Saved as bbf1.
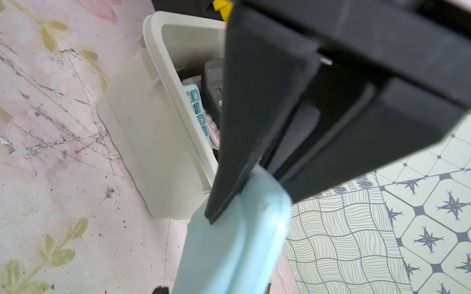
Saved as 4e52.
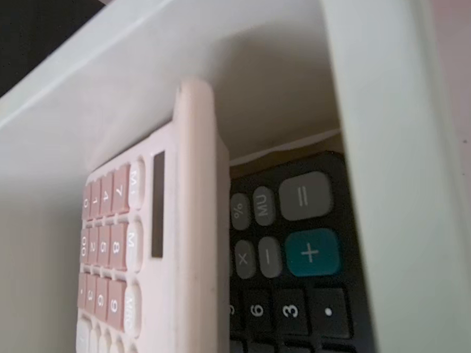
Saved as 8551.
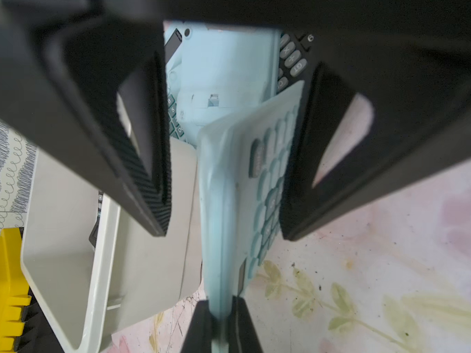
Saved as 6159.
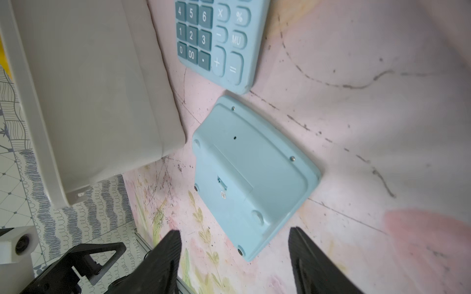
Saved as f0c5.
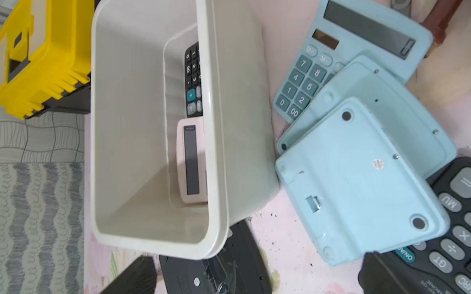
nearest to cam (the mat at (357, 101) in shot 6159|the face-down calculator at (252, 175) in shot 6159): The mat.
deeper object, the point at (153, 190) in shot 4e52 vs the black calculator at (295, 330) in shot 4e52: The black calculator at (295, 330) in shot 4e52.
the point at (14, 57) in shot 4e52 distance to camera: 205 mm.
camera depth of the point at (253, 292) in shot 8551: 251 mm.
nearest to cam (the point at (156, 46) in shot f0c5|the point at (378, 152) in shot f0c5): The point at (378, 152) in shot f0c5.
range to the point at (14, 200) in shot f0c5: 618 mm.
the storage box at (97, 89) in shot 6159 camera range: 167 mm.
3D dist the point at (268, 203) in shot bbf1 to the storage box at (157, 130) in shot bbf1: 195 mm.
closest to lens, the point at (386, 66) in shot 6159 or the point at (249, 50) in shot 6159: The point at (386, 66) in shot 6159.
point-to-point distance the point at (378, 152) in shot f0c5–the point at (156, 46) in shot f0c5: 349 mm.
